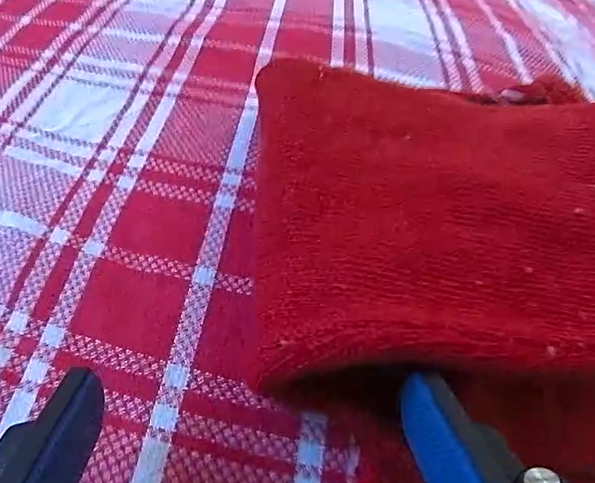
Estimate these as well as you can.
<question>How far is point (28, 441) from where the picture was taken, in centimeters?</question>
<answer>8.1 centimeters</answer>
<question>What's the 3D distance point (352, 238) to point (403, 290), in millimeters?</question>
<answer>22 millimeters</answer>
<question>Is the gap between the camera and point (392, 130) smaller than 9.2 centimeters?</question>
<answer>nope</answer>
